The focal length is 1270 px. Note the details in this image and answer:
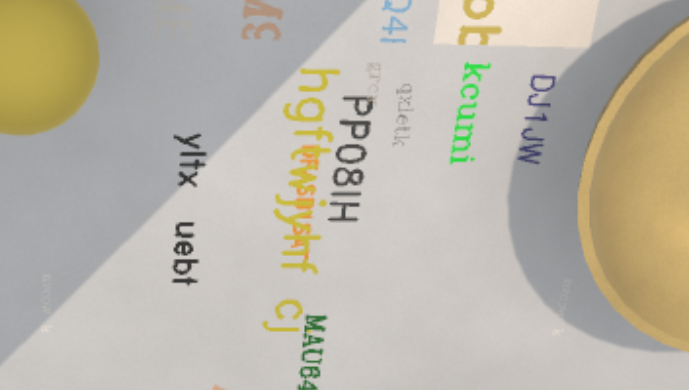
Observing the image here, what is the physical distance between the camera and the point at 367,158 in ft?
1.196

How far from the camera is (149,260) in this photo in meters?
0.366

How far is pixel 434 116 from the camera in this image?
362mm

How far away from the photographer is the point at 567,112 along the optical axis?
1.212 feet

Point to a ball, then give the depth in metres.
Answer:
(20, 55), 0.290 metres
